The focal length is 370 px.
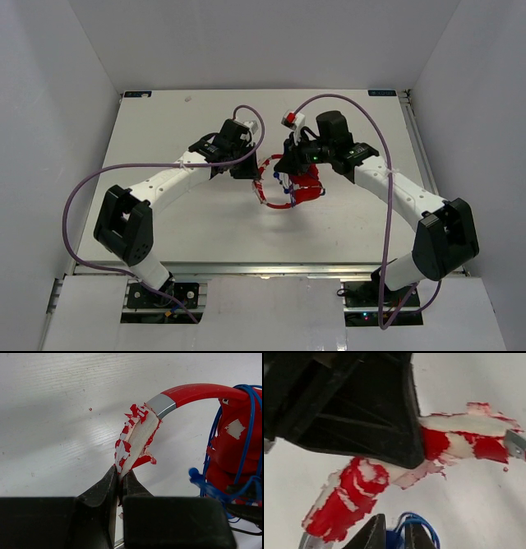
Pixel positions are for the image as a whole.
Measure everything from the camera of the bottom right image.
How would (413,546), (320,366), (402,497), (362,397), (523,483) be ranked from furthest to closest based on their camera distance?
(402,497)
(523,483)
(362,397)
(320,366)
(413,546)

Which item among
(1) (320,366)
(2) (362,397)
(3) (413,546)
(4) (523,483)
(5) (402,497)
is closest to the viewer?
(3) (413,546)

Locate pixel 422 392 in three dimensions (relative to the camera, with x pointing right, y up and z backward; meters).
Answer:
(0.027, 0.055, -0.363)

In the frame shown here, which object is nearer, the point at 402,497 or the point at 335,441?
the point at 335,441

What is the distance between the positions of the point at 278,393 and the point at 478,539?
222mm

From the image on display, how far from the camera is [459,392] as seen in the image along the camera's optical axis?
349mm

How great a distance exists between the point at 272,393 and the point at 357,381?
38 millimetres

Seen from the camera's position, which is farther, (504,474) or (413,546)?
(504,474)

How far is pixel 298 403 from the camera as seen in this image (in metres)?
0.155

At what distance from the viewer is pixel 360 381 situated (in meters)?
0.165

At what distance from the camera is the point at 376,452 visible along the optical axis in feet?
0.665

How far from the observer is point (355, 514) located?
22.6 centimetres

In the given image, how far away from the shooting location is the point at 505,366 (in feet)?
1.119

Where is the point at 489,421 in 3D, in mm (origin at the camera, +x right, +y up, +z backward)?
(45, 14, -180)

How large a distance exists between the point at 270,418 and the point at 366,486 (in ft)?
0.262

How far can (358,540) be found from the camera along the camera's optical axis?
4.46 inches

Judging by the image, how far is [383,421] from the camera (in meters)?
0.186

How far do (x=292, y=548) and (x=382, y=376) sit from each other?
0.848 feet

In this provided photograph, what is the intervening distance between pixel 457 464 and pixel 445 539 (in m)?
0.067

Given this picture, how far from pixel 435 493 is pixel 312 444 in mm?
175

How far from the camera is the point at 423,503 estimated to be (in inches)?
13.09

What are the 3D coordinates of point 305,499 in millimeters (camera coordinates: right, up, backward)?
(-90, -49, -375)

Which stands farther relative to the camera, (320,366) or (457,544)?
(457,544)
